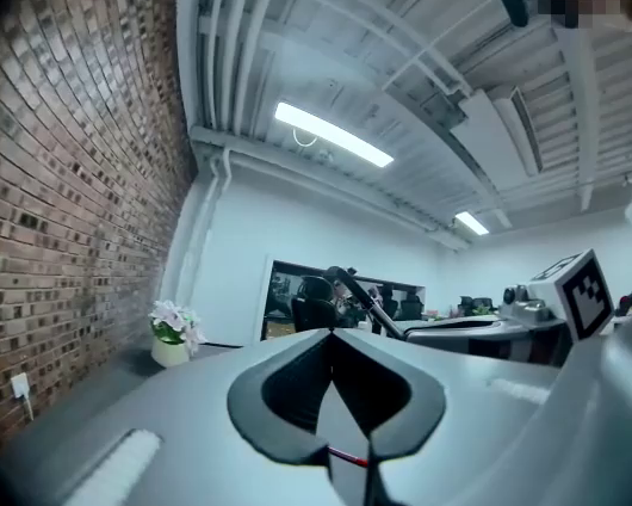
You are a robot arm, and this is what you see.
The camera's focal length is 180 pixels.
In terms of distance from the camera, does pixel (384,213) exceed pixel (384,150)?
yes

Hey, which is nearer the camera, pixel (353,100) or pixel (266,178)?
Should be pixel (353,100).

Tell me the distance between the camera and pixel (346,246).
About 2.97 m from the camera.

